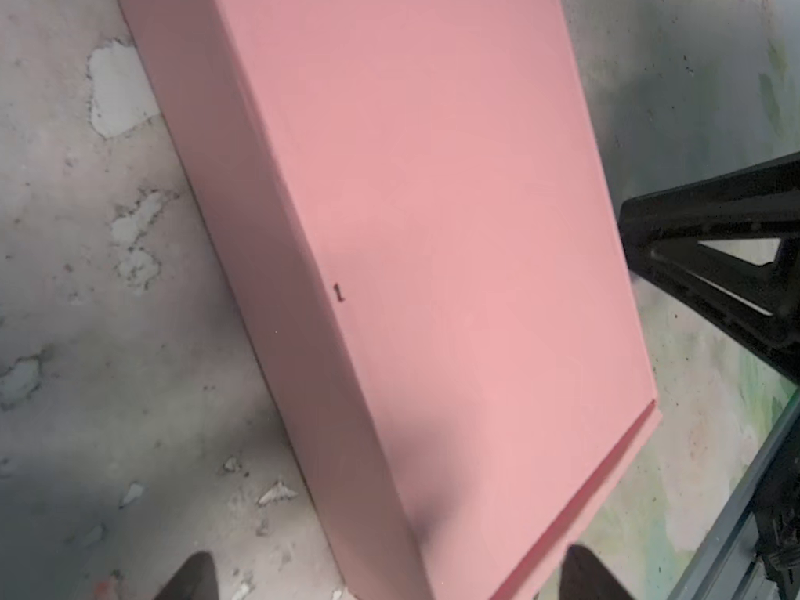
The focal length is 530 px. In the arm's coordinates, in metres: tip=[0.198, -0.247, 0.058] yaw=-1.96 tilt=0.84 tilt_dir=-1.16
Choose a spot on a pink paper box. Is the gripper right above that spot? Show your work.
Pink paper box: pixel (387, 200)
Spot straight below the gripper: (259, 502)
Gap right in the picture ~ 0.007 m
Gap up in the picture ~ 0.065 m
Picture right, in the arm's axes = (cos(yaw), sin(yaw)) = (cos(-1.96), sin(-1.96)) = (-0.379, -0.925)
Picture up, in the arm's axes = (-sin(yaw), cos(yaw)) = (0.925, -0.379)
Move = gap right * picture right + gap up * picture up = 0.007 * (-0.379, -0.925) + 0.065 * (0.925, -0.379) = (0.057, -0.031) m
New position = tip + move = (0.198, -0.247) + (0.057, -0.031) = (0.255, -0.278) m
Length of the move = sqrt(0.057**2 + (-0.031)**2) = 0.065 m
Lined up (within 0.02 m)? 0.065 >= 0.02, so no
